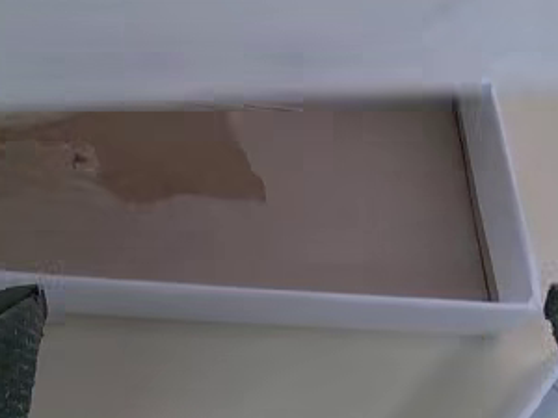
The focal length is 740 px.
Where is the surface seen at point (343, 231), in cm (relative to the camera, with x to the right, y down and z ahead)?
(1.8, 0.7, 21.0)

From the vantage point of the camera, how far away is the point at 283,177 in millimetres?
215

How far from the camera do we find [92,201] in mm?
194

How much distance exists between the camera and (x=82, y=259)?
7.25 inches

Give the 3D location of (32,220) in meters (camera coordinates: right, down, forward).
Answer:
(-0.064, 0.003, 0.188)

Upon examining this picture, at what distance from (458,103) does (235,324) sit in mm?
107

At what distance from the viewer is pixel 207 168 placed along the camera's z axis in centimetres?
20.9

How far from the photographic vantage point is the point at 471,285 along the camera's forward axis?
0.209 m

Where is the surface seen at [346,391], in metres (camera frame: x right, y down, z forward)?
(0.017, 0.047, 0.188)

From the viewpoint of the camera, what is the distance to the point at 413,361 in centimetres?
19.8

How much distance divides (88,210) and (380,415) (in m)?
0.093

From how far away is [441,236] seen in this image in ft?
0.709

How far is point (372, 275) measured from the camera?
0.204 meters

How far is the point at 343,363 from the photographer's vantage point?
0.192m
